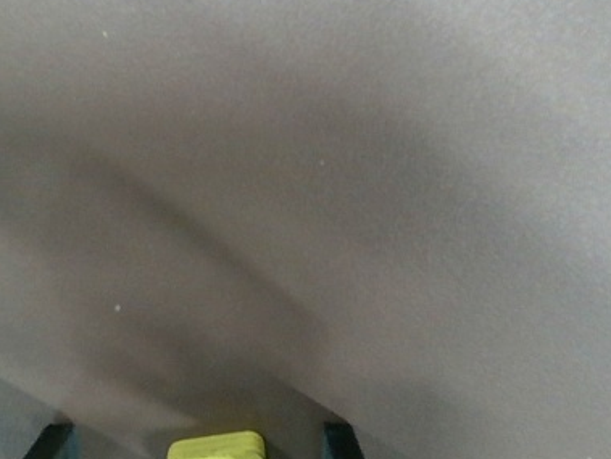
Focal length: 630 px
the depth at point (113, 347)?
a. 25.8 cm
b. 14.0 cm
b
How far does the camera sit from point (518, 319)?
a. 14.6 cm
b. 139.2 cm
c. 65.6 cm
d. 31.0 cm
a
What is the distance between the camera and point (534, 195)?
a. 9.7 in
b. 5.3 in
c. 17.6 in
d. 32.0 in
b
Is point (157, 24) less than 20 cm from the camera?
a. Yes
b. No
a
